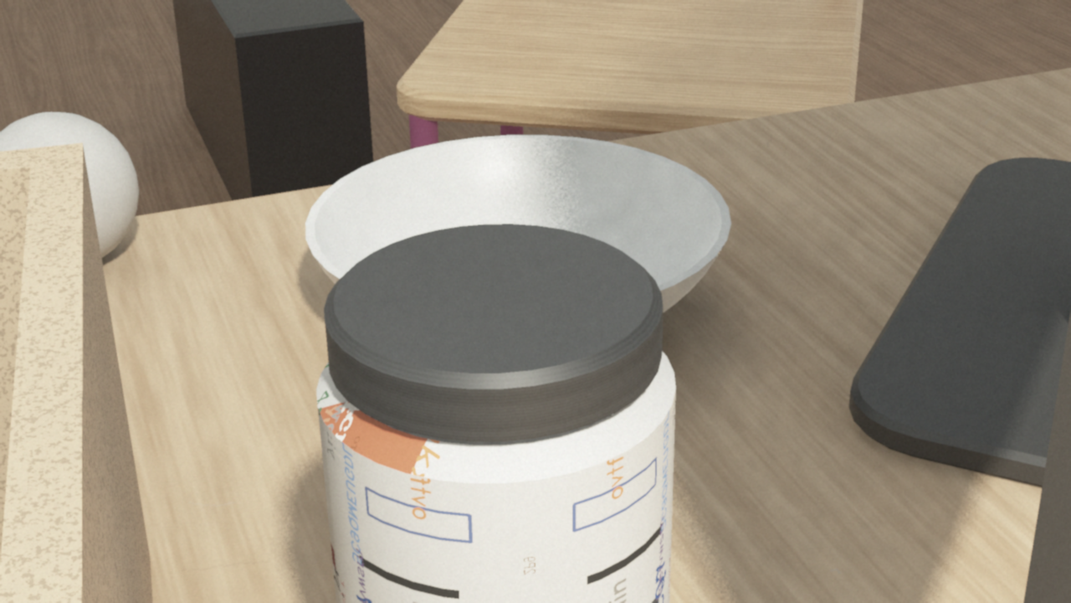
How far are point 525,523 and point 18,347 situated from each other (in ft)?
0.318

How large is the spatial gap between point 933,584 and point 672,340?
142mm

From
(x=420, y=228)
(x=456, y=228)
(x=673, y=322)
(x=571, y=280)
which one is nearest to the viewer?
(x=571, y=280)

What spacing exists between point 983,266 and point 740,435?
0.424ft

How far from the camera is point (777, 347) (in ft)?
1.712

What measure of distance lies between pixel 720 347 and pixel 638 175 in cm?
8.5

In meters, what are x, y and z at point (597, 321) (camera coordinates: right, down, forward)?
(0.012, 0.004, 0.296)

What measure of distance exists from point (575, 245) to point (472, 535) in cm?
6.7

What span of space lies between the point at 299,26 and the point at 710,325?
166.7cm

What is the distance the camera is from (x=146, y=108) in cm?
276.5

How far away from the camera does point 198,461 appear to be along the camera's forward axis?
18.44 inches

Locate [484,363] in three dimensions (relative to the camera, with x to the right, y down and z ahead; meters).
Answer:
(-0.009, 0.011, 0.283)

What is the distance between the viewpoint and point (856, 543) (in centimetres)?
42.8

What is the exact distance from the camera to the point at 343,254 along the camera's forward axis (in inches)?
21.26

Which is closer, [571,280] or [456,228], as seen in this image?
[571,280]

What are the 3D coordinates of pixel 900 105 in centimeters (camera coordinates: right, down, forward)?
(16.3, -8.8, 71.1)

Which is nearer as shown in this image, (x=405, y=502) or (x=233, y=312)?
(x=405, y=502)

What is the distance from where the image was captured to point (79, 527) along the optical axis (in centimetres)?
23.8

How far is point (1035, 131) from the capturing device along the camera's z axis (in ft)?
2.236

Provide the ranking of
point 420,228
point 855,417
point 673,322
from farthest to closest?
1. point 420,228
2. point 673,322
3. point 855,417

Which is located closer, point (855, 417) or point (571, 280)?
point (571, 280)

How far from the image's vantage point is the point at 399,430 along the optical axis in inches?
11.48

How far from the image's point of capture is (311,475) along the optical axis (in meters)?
0.461
